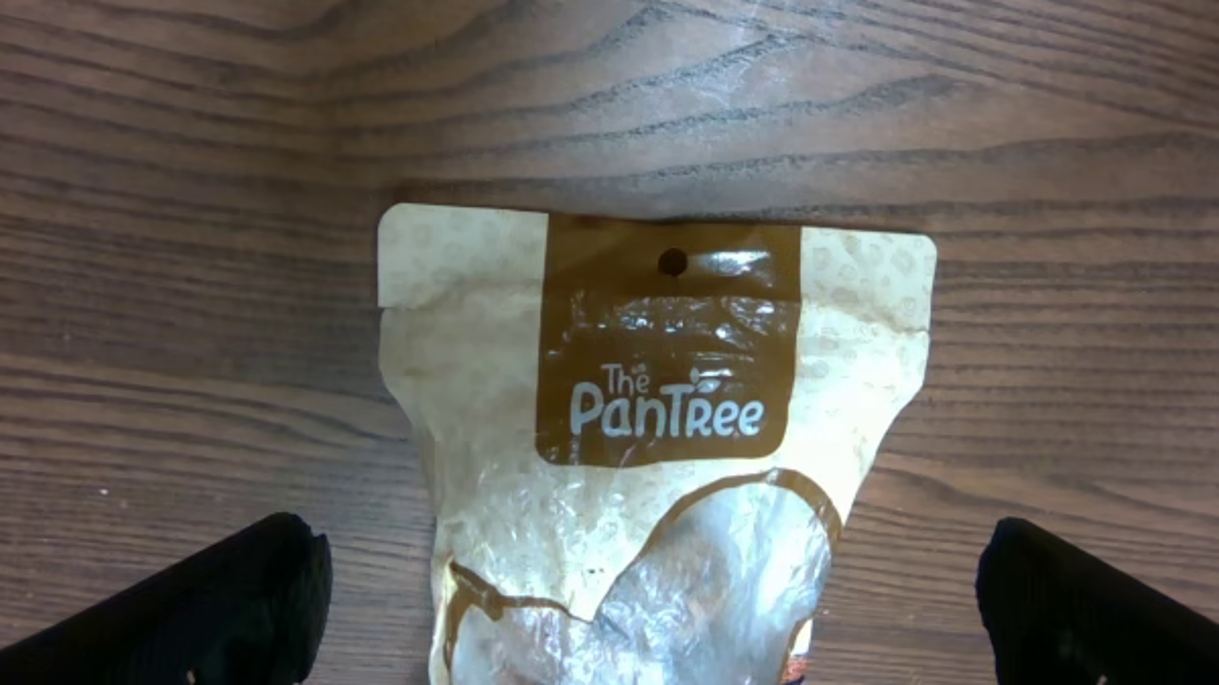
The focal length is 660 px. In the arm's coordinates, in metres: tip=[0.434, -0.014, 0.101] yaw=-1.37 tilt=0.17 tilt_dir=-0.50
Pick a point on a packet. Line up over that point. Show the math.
Packet: pixel (655, 377)
Going straight down, the gripper lands at: (595, 351)
Offset right in the picture ≈ 0.015 m
Offset up in the picture ≈ -0.007 m
Picture right, in the arm's axes = (cos(yaw), sin(yaw)) = (cos(-1.37), sin(-1.37)) = (0.199, -0.980)
Picture up, in the arm's axes = (-sin(yaw), cos(yaw)) = (0.980, 0.199)
Move = offset right × picture right + offset up × picture up = 0.015 × (0.199, -0.980) + (-0.007) × (0.980, 0.199) = (-0.004, -0.016) m
New position = tip + move = (0.434, -0.014) + (-0.004, -0.016) = (0.430, -0.030) m
Distance to move = √((-0.004)² + (-0.016)²) = 0.016 m
Lined up before the move (within 0.02 m)? 0.016 < 0.02, so yes
